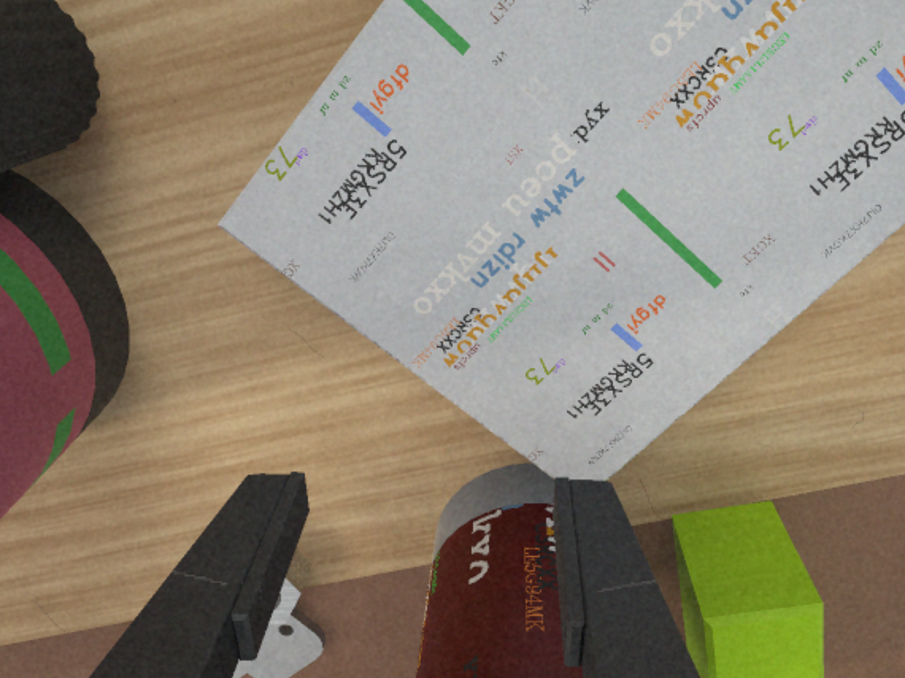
Tell me if the tool tip is pointed at the box at <610, 177> with no more than 2.3 cm of miss. (yes/no)

no

Tell me if the tool tip is pointed at the block at <750, 615> with no more than 4 cm of miss. (yes/no)

no

Tell me if the tool tip is pointed at point <480, 26> with no more than 3 cm of miss. (yes/no)

no

Distance from the jaw tips to the box at <610, 177> along the approach axis, in centimetres? Leave out the unit.

3.3

Approach-axis distance from fingertips to the block at <750, 615>, please. (in centimetres) Leave out the unit.

1.9

